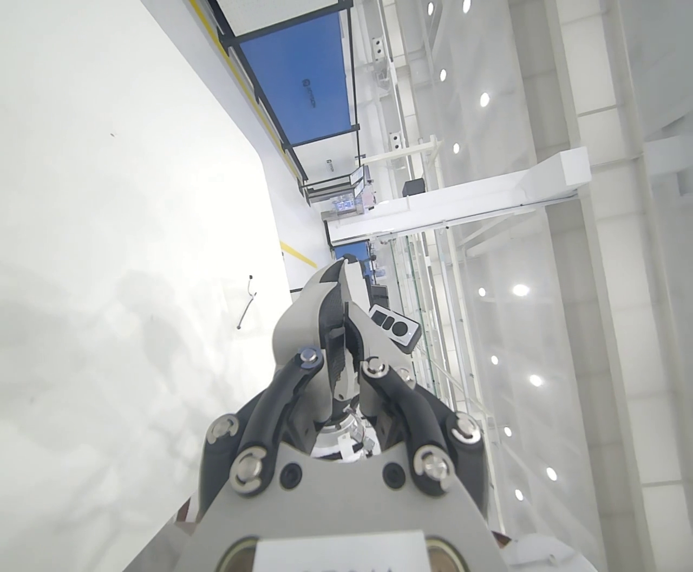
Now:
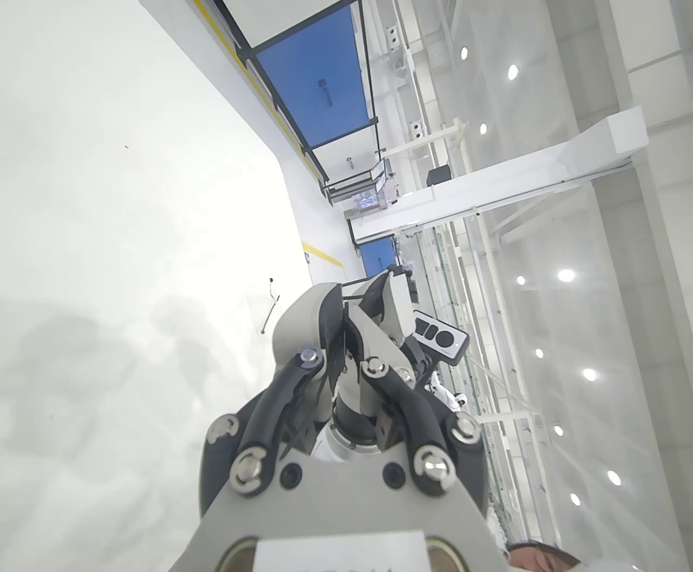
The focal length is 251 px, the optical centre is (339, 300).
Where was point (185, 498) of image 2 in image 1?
[152, 485]
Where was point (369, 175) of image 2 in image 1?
[348, 180]
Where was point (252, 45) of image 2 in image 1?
[236, 34]
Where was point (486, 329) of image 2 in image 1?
[449, 336]
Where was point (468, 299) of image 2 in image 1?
[435, 306]
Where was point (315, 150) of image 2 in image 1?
[295, 148]
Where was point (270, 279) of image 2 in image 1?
[250, 276]
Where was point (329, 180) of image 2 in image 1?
[308, 179]
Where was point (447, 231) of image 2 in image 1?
[419, 240]
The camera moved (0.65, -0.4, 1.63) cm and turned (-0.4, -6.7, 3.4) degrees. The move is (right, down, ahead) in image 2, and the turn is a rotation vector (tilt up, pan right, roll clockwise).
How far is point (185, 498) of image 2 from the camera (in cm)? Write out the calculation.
Match in image 1: (152, 485)
Lens distortion: too large to triangulate
Depth ≈ 20.8 cm
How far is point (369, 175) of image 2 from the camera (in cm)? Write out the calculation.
Match in image 1: (348, 180)
Lens distortion: small
Corrected for the turn = (348, 180) rotated by (0.4, 6.7, -3.4) degrees = (370, 175)
Shift in x = 370 - 369 = 1 px, too small to triangulate
Depth ≈ 316.6 cm
